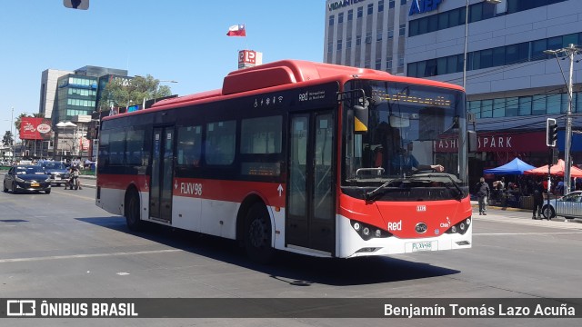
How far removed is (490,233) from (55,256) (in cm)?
1382

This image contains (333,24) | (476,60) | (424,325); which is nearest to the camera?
(424,325)

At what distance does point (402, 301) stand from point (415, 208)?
1.81 metres

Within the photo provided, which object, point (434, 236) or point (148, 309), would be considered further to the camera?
point (434, 236)

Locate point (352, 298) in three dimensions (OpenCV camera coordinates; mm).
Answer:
(874, 1922, 8109)

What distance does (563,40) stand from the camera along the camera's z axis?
39531 millimetres

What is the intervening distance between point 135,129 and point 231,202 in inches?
227

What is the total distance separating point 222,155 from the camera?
11969mm

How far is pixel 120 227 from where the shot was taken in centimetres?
1705

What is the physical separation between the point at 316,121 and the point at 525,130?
35.0 metres

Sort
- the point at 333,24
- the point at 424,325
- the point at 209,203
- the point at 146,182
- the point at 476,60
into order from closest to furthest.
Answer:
the point at 424,325, the point at 209,203, the point at 146,182, the point at 476,60, the point at 333,24

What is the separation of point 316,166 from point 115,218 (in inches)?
495

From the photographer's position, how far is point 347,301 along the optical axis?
793 centimetres

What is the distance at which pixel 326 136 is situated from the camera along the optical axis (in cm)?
925

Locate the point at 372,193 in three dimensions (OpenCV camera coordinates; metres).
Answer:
(1.26, 0.47, 8.84)

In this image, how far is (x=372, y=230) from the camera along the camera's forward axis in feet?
29.1

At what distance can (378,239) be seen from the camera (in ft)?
29.3

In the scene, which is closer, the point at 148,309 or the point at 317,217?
the point at 148,309

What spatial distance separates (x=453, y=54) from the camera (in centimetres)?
4784

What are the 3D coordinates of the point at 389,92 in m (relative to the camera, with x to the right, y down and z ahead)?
(1.60, -1.16, 9.24)

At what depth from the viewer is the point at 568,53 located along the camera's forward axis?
3494 cm

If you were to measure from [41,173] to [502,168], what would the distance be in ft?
93.3
